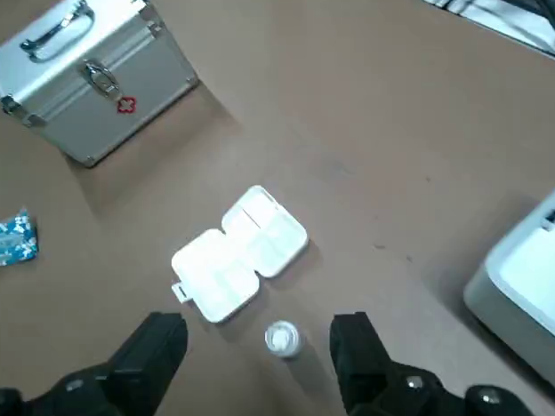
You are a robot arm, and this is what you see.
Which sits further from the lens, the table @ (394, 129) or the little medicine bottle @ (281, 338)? Probably the table.
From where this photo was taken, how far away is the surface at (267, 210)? I'd estimate 440 mm.
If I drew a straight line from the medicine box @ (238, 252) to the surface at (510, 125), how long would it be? ~369 mm
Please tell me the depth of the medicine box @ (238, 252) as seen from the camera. It's 429 mm away.
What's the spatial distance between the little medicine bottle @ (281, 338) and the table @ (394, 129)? About 305 mm, straight-line.
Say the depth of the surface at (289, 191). 464 mm.
